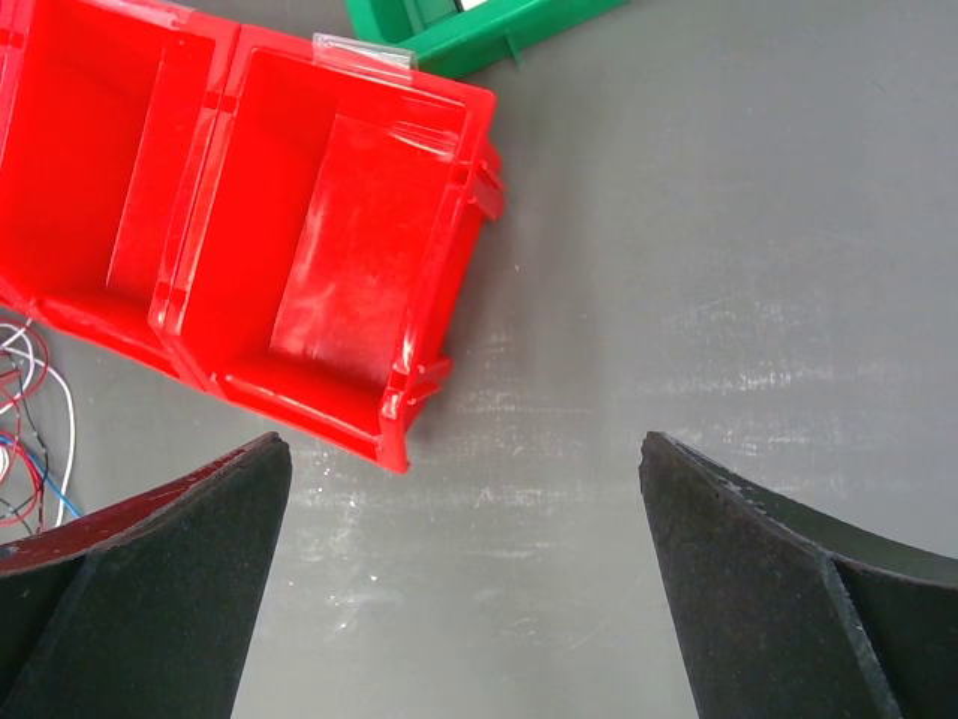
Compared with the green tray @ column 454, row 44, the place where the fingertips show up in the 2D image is lower.
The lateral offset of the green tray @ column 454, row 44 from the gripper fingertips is 0.6cm to the left.
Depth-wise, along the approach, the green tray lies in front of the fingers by 18.6cm.
